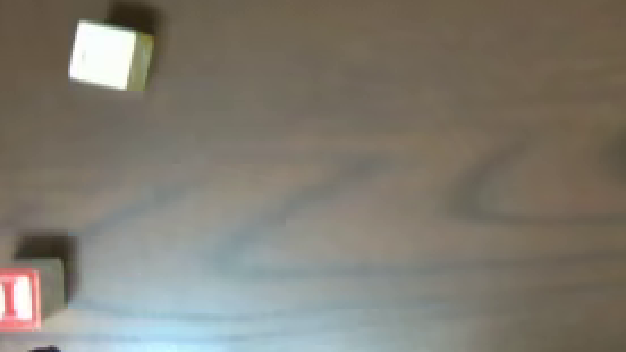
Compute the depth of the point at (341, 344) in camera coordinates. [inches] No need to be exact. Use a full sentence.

The camera sees the point at (341, 344) at a depth of 17 in.

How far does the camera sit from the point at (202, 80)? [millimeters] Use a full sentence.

The point at (202, 80) lies at roughly 423 mm from the camera.

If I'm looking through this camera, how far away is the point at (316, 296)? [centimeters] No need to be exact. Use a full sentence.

The estimated depth of the point at (316, 296) from the camera is 43 cm.

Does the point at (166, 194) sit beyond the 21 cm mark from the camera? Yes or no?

yes

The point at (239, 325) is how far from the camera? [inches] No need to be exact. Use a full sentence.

In camera coordinates, the point at (239, 325) has a depth of 17 in.

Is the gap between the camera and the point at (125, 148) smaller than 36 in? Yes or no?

yes

